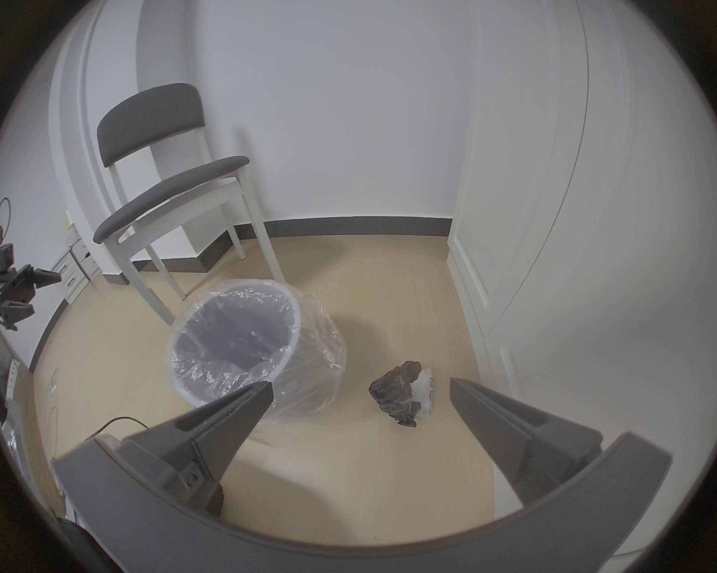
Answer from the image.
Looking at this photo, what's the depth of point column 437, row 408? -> 361 millimetres
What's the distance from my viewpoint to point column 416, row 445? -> 311 millimetres
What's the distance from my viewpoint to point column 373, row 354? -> 470 millimetres
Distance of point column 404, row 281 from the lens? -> 652 millimetres
